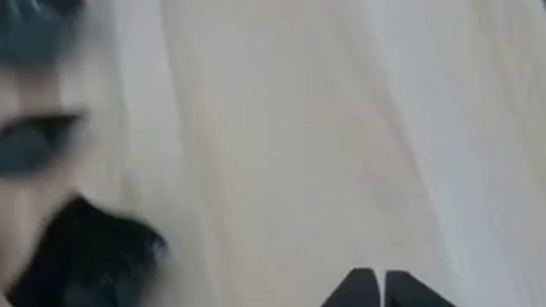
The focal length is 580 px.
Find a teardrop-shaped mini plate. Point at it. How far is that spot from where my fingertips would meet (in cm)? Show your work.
Where the fingertips would meet: at (380, 292), depth ≈ 10.9 cm
Teardrop-shaped mini plate: at (25, 145), depth ≈ 44.1 cm
Ahead = object depth - fingertip depth = 44.1 - 10.9 = 33.2 cm
Right of the fingertips ≈ -23.9 cm
Down from the fingertips ≈ -5.5 cm
Distance = √(ahead² + right² + down²) = √(33.2² + (-23.9)² + (-5.5)²) = 41.3 cm
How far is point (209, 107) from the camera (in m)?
0.289
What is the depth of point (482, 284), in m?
0.248
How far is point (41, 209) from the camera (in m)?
0.439
